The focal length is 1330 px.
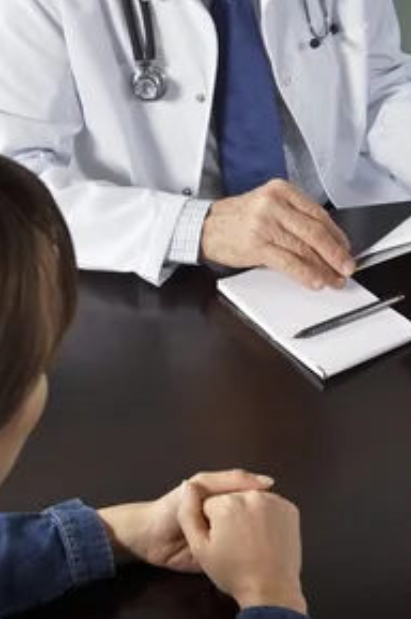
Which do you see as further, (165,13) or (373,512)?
(165,13)

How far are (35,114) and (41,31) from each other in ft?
0.32

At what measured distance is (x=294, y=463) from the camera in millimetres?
1114

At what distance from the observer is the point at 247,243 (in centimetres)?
136

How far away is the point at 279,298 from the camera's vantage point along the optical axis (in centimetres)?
133

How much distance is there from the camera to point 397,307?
1319mm

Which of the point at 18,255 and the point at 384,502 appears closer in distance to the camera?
the point at 18,255

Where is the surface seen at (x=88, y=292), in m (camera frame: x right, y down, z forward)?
(-0.12, -0.02, 1.38)

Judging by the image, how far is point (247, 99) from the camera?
1.70 metres

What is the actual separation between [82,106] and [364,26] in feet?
1.40

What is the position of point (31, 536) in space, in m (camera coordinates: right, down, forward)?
(-0.13, 0.17, 1.00)

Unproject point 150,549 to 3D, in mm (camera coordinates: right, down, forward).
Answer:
(-41, 181, 1013)

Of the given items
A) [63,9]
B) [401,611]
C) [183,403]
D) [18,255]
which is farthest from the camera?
[63,9]

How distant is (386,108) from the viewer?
1.84 metres

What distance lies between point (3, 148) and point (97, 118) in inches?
5.2

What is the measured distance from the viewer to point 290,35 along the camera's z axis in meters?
1.70

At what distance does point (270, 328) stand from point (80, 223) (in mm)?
280

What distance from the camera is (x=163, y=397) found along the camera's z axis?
1205 mm

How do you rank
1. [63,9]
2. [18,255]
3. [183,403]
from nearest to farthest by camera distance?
[18,255], [183,403], [63,9]

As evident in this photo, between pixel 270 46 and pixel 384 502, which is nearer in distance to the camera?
pixel 384 502

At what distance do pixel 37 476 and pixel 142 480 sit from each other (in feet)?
0.29

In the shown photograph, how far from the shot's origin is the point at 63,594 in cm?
100

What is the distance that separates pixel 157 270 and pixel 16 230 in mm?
694
